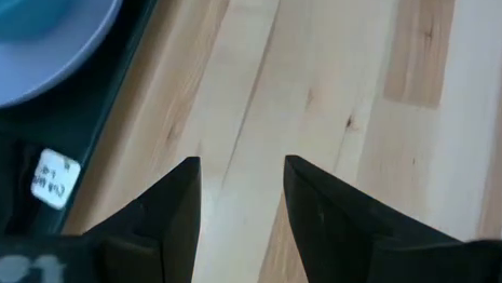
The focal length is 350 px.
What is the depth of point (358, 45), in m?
0.283
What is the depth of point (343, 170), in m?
0.253
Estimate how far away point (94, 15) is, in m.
0.341
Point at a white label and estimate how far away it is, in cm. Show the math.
Pixel: (52, 178)
Endpoints: (43, 201), (64, 155)
Apparent size = √((64 - 43)² + (201 - 155)²) = 51 px
Actual size ≈ 3.9 cm
Depth = focal length × actual size / apparent size = 350 × 3.9 / 51 = 26.8 cm
